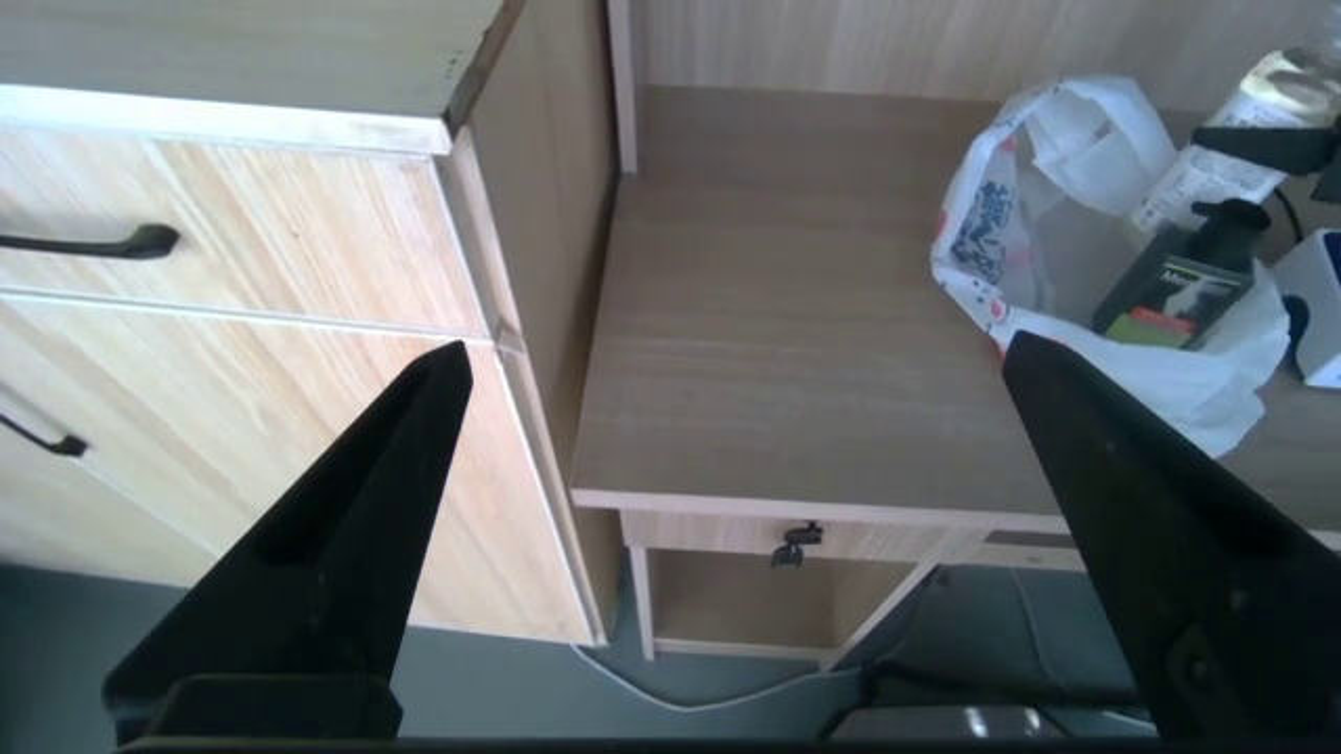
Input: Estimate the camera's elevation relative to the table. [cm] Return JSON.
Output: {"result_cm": 43.9}
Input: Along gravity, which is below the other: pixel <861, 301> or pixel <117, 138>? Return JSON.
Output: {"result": "pixel <861, 301>"}
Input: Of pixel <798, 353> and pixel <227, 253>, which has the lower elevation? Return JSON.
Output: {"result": "pixel <798, 353>"}
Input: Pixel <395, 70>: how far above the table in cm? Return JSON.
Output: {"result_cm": 26.2}
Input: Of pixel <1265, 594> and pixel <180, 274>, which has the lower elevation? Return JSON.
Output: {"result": "pixel <180, 274>"}
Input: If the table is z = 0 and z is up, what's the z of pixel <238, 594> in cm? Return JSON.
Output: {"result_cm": 36.1}
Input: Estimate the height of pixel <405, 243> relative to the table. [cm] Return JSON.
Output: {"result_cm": 18.7}
